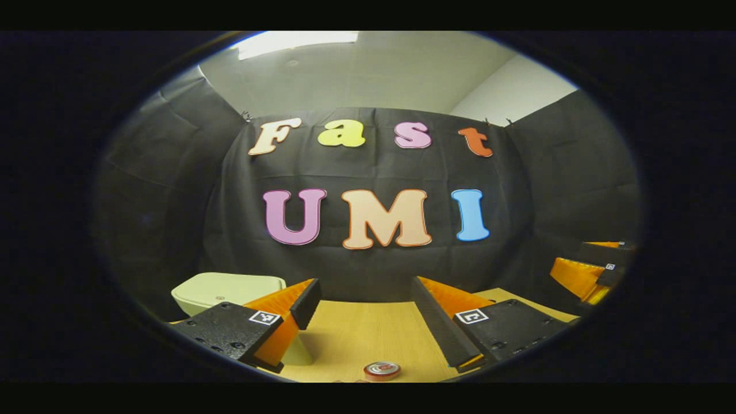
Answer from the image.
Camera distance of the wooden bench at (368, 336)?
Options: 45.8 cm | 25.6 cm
45.8 cm
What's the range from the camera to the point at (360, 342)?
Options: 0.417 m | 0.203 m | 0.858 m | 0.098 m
0.417 m
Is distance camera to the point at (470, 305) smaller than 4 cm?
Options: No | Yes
No
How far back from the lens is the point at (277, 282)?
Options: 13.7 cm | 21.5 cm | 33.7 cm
33.7 cm
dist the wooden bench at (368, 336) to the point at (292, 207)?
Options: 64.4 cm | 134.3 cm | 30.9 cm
64.4 cm
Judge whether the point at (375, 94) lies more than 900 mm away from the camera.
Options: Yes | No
Yes
